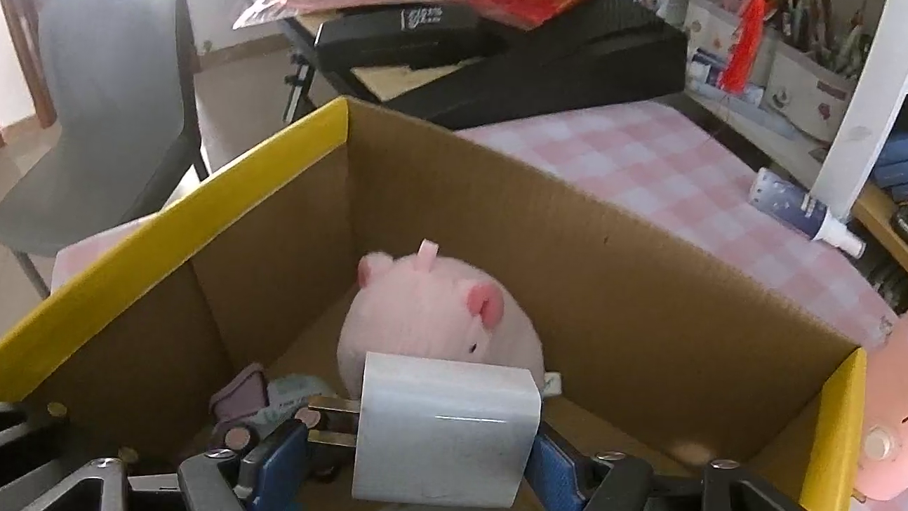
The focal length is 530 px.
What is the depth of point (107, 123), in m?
0.949
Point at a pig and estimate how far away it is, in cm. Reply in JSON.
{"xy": [432, 318], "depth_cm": 14.6}
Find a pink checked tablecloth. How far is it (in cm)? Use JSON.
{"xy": [678, 170], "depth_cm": 39.7}
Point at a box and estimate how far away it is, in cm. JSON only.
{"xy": [572, 262], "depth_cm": 19.7}
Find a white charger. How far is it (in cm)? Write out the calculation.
Position in the image: (446, 437)
Edge pixels: (358, 425), (532, 443)
Apparent span = √((532 - 358)² + (443 - 425)²) = 175 px
Real span ≈ 4.3 cm
Depth = focal length · real span / apparent span = 530 · 4.3 / 175 = 13.0 cm
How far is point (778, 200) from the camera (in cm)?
34.7
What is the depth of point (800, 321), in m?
0.143
